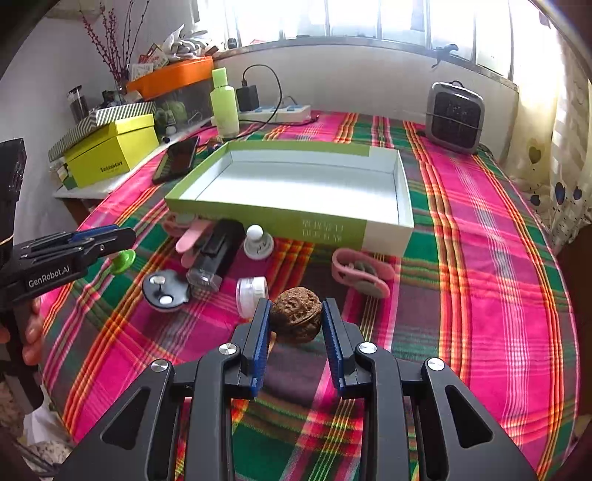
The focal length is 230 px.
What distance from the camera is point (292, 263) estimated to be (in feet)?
0.61

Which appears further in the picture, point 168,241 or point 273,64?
point 273,64

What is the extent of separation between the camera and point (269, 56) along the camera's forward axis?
0.49m

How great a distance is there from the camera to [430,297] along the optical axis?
15.1 cm

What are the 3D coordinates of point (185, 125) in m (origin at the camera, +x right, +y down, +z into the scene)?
(-0.323, -0.365, 0.550)

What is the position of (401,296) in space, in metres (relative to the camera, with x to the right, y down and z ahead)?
(0.080, 0.036, 0.156)

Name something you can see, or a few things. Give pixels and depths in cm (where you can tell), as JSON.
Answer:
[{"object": "clear little jar", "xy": [251, 292]}, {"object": "green jar", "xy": [123, 261], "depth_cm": 16.7}, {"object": "brown walnut", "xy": [296, 315], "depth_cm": 10.3}, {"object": "black case", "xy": [218, 255], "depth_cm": 17.5}, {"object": "black disc", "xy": [164, 291], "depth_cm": 15.6}]

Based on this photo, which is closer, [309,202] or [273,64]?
[309,202]

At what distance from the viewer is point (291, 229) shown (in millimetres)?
193

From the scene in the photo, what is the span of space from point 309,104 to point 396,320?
0.64m

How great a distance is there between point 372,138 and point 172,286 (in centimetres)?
38.8

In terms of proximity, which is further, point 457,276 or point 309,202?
point 309,202

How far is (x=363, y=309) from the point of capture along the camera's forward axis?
15.3 cm

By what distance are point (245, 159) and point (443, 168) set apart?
0.31 m

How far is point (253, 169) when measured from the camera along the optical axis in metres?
0.30

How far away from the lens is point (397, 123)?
0.44m

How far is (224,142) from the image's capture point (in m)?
0.41

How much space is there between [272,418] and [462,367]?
0.13 m
